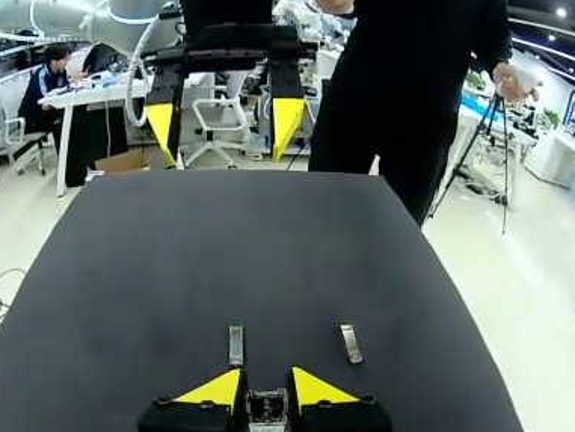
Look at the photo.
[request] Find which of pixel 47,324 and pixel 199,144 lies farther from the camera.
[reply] The farther one is pixel 199,144.
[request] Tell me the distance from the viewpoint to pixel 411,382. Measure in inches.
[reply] That's 11.8 inches.
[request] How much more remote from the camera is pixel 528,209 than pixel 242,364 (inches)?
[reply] Pixel 528,209 is 87.8 inches farther back.
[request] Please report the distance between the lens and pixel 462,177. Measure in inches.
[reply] Somewhere near 109.9 inches.
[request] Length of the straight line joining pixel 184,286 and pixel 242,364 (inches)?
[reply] 5.5 inches
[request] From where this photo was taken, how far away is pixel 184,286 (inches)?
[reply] Roughly 15.6 inches from the viewpoint.
